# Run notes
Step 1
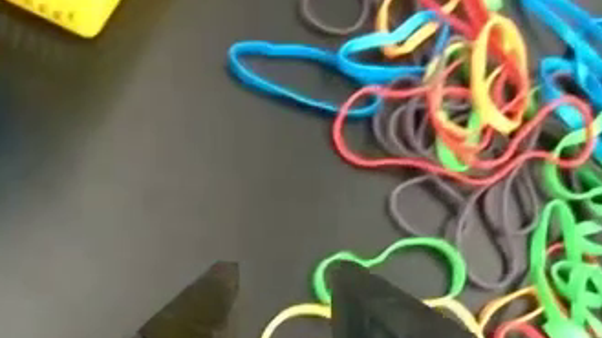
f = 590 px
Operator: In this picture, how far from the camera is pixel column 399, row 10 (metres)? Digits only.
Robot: 0.332
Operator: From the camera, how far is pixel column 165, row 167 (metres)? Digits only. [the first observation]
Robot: 0.245
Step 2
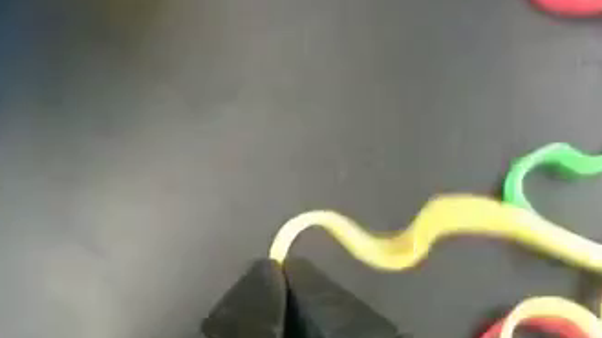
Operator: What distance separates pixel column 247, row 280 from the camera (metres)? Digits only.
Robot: 0.096
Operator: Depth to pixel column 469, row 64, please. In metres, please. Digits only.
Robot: 0.172
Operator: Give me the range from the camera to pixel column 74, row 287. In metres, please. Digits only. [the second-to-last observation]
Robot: 0.211
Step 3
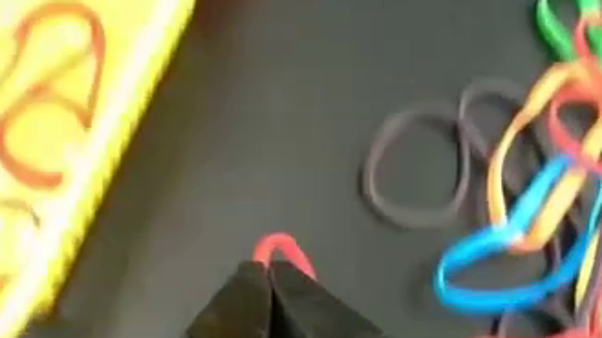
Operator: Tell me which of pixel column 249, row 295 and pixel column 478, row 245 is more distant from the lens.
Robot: pixel column 478, row 245
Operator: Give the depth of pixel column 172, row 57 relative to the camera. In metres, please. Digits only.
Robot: 0.215
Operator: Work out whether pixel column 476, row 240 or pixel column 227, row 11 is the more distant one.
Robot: pixel column 227, row 11
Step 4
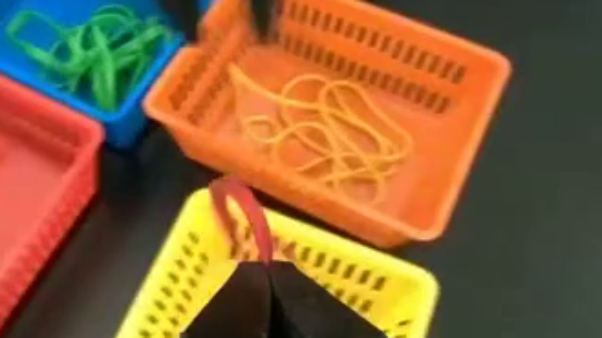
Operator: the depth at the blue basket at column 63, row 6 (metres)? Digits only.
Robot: 0.376
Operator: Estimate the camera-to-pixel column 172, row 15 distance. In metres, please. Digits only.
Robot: 0.218
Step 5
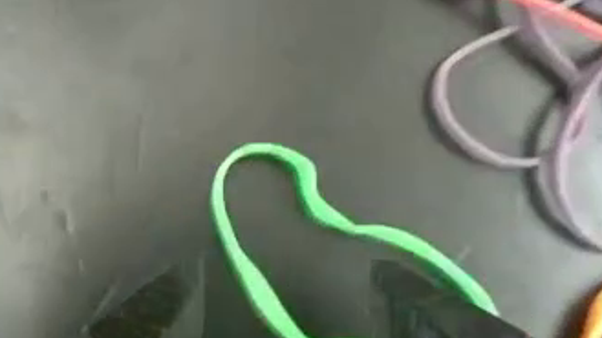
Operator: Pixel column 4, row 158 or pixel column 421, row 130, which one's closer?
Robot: pixel column 4, row 158
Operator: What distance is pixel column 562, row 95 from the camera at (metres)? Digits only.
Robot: 0.154
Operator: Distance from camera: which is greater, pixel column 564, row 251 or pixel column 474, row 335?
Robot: pixel column 564, row 251
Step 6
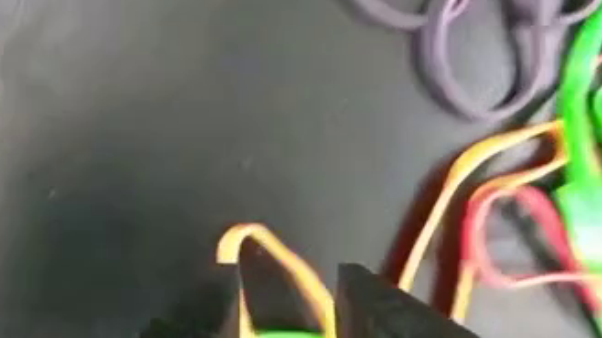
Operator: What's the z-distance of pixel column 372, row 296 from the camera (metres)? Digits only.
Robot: 0.091
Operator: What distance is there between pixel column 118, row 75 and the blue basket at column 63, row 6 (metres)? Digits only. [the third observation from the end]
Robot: 0.078
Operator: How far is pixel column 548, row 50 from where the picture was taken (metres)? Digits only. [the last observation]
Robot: 0.166
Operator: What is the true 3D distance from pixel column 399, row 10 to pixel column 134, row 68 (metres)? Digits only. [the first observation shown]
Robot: 0.151
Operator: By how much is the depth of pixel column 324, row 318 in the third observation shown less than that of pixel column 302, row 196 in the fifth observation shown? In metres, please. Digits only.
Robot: 0.049
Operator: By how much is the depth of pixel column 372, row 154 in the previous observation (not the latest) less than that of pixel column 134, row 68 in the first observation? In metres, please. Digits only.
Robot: 0.121
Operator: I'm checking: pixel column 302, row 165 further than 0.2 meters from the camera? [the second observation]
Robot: No
